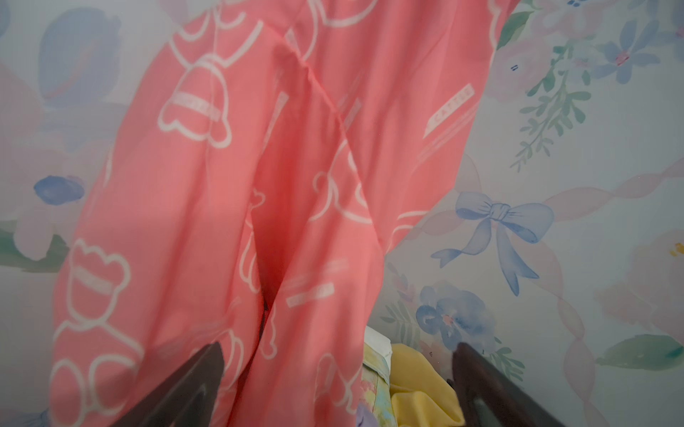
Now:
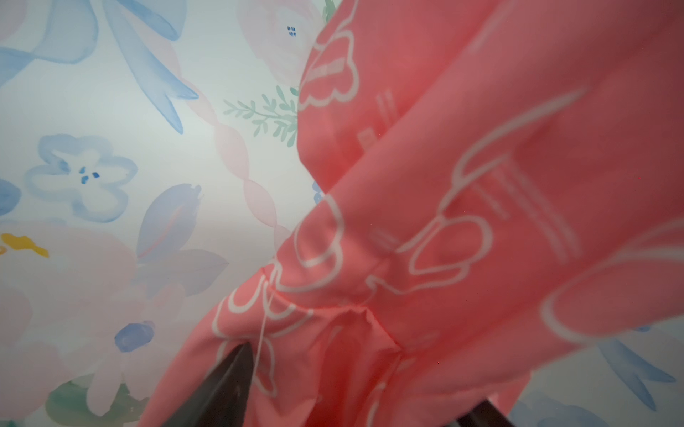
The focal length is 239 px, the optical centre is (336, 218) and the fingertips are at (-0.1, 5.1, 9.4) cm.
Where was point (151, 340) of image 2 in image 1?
[82, 197]
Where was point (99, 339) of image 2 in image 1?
[14, 186]
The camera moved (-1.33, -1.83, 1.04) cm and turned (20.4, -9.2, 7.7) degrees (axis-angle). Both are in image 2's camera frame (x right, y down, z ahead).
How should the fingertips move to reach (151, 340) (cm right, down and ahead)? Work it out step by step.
In image 1: (82, 197)
Lens distortion: small, but non-square pixels can throw off triangulation
Depth by eye ≈ 25.4 cm
Right of the camera ≈ -19.7 cm
Down from the camera ≈ 12.1 cm
From the fingertips = (right, down, depth) - fingertips = (-19.7, 12.1, 25.4) - (-0.1, 5.1, 9.4) = (-19.6, 7.0, 16.0) cm
Between the fingers? no
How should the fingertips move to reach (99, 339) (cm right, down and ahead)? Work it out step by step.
In image 1: (14, 186)
Lens distortion: small, but non-square pixels can throw off triangulation
Depth by eye ≈ 22.6 cm
Right of the camera ≈ -22.5 cm
Down from the camera ≈ 10.7 cm
From the fingertips = (right, down, depth) - fingertips = (-22.5, 10.7, 22.6) - (-0.1, 5.1, 9.4) = (-22.4, 5.6, 13.2) cm
Between the fingers? no
